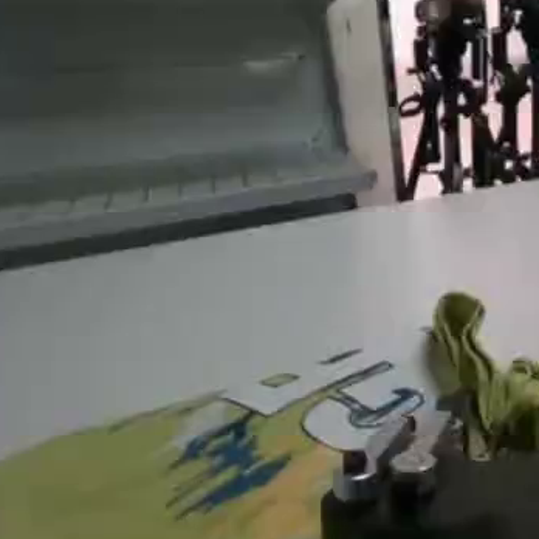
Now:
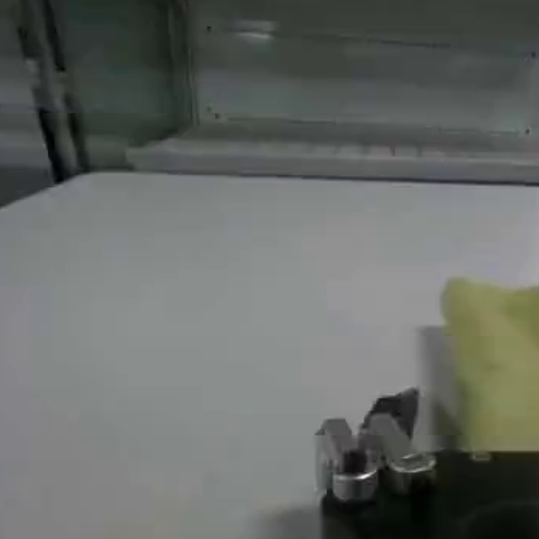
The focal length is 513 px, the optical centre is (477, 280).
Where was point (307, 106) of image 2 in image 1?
[35, 154]
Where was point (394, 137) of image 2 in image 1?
[153, 174]
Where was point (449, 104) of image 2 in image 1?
[218, 124]
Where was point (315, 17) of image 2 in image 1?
[8, 46]
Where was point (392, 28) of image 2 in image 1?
[121, 49]
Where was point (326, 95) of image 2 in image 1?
[57, 138]
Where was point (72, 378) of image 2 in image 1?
out of view
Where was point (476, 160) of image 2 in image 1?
[244, 187]
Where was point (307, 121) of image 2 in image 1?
[41, 172]
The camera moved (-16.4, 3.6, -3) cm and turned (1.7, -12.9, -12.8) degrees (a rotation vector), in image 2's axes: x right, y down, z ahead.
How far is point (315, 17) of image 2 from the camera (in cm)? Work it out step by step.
Match in image 1: (8, 46)
Lens distortion: small
With the camera's turn undone = (8, 46) rotated by (-1.7, 12.9, 12.8) degrees = (239, 25)
Parallax in x = 239 - 315 = -76 px
Pixels from centre = 239 - 477 = -238 px
Depth = (focal length · move right - pixels from centre · move ahead) / parallax = (513 · (-16.4) - (-238) · (-3)) / (-76) = (-8413.2 - 714) / (-76) = -9127.2 / (-76) = 120.1 cm
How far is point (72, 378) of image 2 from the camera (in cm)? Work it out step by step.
Match in image 1: out of view, so can't triangulate
Depth ≈ 22.1 cm
